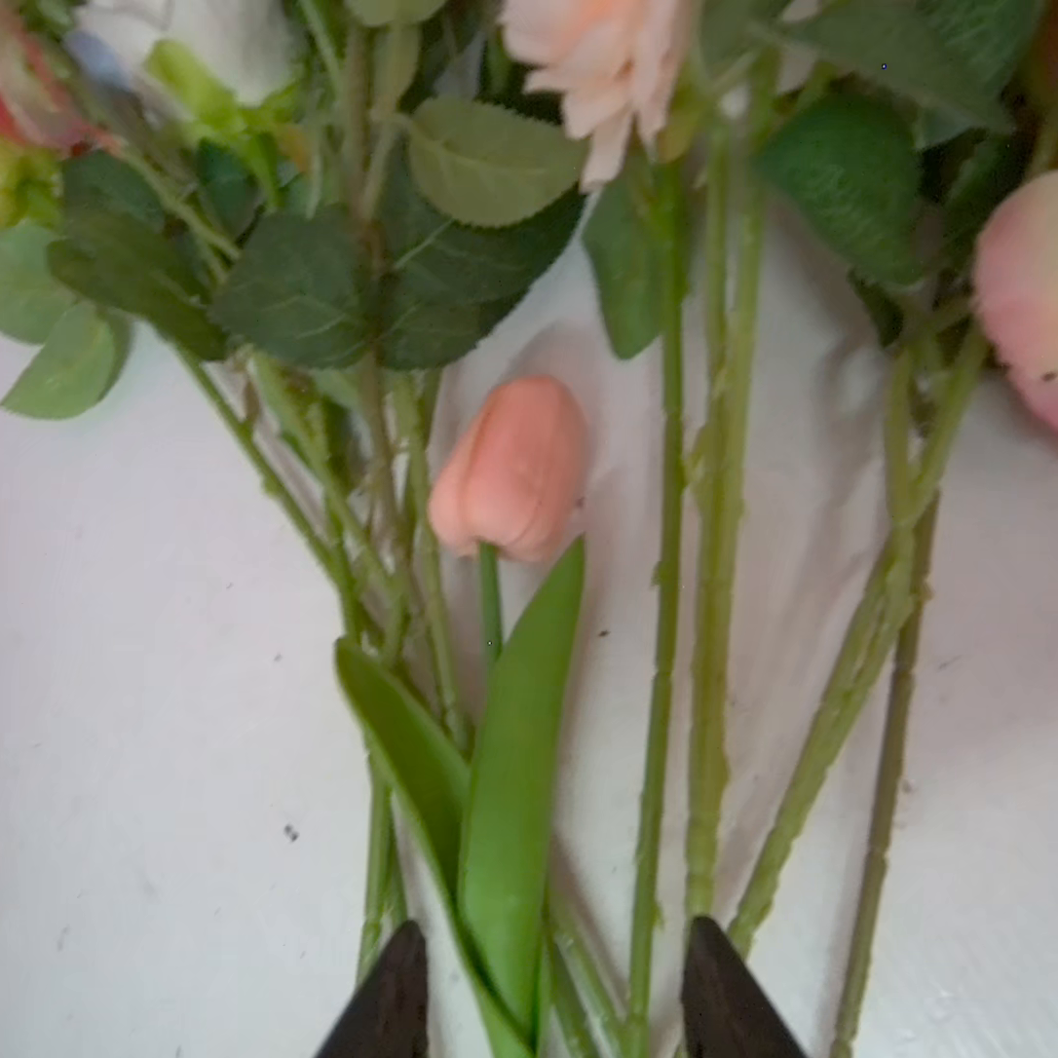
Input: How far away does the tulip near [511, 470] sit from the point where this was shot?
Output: Around 15 cm.
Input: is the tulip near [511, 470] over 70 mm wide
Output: No.
